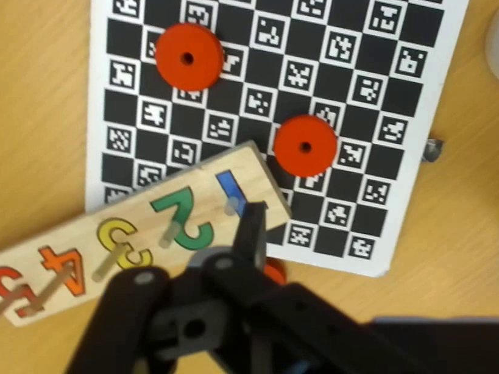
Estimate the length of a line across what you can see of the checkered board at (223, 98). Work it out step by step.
Actual size ≈ 20.1 cm
Edges: (89, 94), (436, 105)
Size in the image = √((436 − 89)² + (105 − 94)²) = 347 px
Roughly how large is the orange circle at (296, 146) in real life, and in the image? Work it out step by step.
Actual size ≈ 3.6 cm
Edges: (273, 146), (336, 146)
Size in the image = 336 − 273 = 63 px
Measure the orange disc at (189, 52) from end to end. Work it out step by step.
Actual size ≈ 3.6 cm
Edges: (189, 23), (189, 91)
Size in the image = 91 − 23 = 68 px
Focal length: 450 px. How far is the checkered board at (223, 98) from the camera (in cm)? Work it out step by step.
Distance from the camera = focal length × actual size / size in the image = 450 × 20.1 / 347 = 26.1 cm
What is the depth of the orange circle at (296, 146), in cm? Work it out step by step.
Distance from the camera = focal length × actual size / size in the image = 450 × 3.6 / 63 = 25.7 cm
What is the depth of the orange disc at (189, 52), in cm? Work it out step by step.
Distance from the camera = focal length × actual size / size in the image = 450 × 3.6 / 68 = 23.8 cm
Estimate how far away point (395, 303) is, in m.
0.33
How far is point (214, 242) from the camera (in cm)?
27.7
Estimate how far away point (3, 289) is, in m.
0.30
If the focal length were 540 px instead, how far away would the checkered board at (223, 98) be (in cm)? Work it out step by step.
Distance from the camera = focal length × actual size / size in the image = 540 × 20.1 / 347 = 31.3 cm
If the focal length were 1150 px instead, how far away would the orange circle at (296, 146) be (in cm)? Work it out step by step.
Distance from the camera = focal length × actual size / size in the image = 1150 × 3.6 / 63 = 65.7 cm
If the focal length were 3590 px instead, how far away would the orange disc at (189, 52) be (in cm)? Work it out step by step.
Distance from the camera = focal length × actual size / size in the image = 3590 × 3.6 / 68 = 190.1 cm
